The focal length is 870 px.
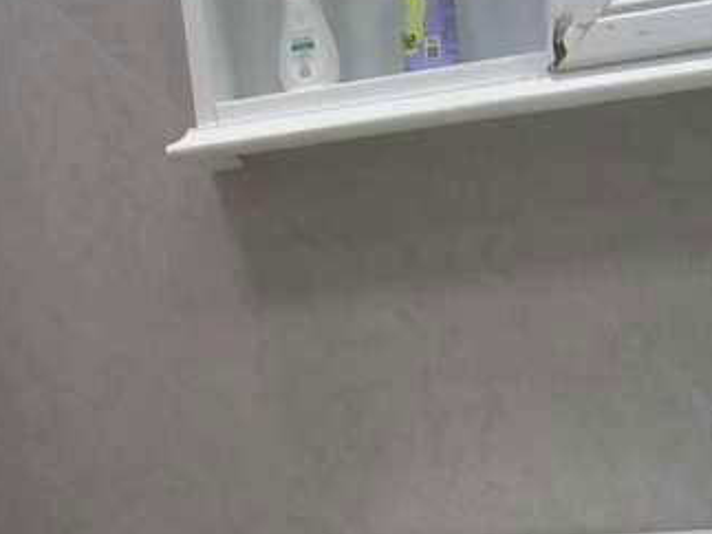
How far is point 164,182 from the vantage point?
0.810 m

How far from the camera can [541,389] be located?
0.775 metres

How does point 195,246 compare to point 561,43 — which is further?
point 195,246

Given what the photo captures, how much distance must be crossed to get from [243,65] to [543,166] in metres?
0.278

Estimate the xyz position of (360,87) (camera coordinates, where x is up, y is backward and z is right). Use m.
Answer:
(0.134, -0.678, 0.002)

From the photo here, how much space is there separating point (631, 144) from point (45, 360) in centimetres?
57.1

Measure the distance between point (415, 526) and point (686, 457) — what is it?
0.242 m

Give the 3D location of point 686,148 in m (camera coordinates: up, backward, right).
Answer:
(0.094, -0.756, 0.269)

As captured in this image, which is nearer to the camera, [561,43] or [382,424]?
[561,43]

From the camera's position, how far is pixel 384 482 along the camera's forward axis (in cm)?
79.3

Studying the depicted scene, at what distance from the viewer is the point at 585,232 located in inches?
30.17

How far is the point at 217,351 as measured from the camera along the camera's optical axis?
0.809 m

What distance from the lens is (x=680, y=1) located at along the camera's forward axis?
2.118 feet

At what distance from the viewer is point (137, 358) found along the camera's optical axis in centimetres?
81.9

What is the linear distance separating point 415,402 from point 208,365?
197 millimetres

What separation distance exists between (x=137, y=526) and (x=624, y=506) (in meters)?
0.458

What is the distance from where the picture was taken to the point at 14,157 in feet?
2.718

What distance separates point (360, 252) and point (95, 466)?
0.336 metres

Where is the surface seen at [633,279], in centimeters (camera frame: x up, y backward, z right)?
(-1.2, -76.3, 23.3)

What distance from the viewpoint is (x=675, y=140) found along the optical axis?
0.756 metres

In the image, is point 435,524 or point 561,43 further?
point 435,524
